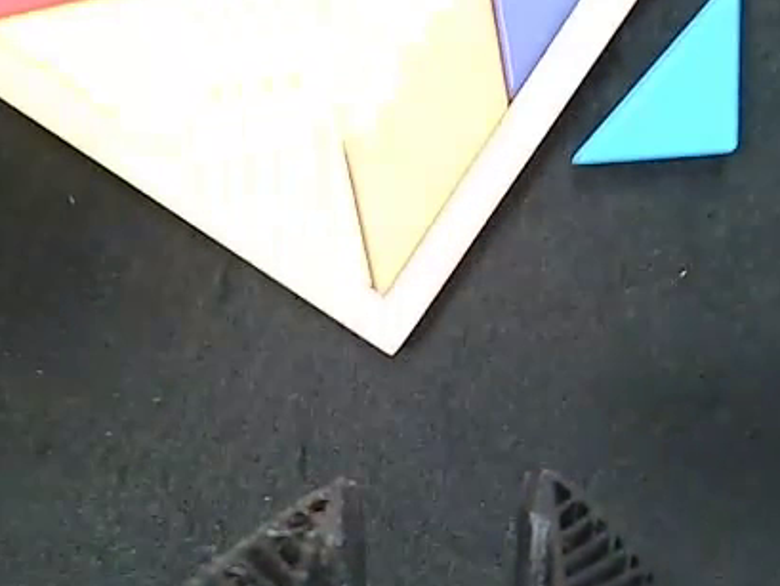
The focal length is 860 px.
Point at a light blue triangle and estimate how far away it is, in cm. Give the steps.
Pixel: (683, 94)
Opposite edges: (651, 66), (738, 143)
Size in pixels = √((738 - 651)² + (143 - 66)²) = 116 px
Actual size ≈ 2.5 cm
Depth = focal length · actual size / size in pixels = 860 · 2.5 / 116 = 18.5 cm
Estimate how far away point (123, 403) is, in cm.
20.8
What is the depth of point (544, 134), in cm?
19.0
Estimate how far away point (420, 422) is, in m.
0.210
